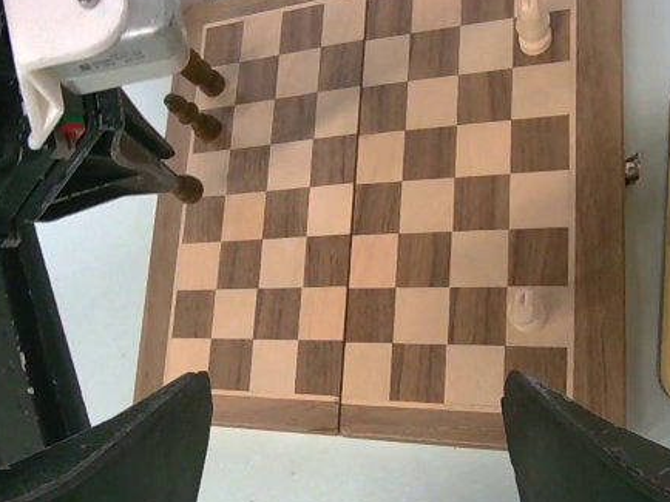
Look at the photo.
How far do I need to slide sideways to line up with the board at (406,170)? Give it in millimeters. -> right by 27
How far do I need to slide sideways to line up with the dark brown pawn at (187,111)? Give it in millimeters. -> left by 104
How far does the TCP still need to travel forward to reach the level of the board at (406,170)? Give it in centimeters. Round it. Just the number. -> 19
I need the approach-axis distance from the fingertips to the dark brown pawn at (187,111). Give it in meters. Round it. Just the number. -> 0.25
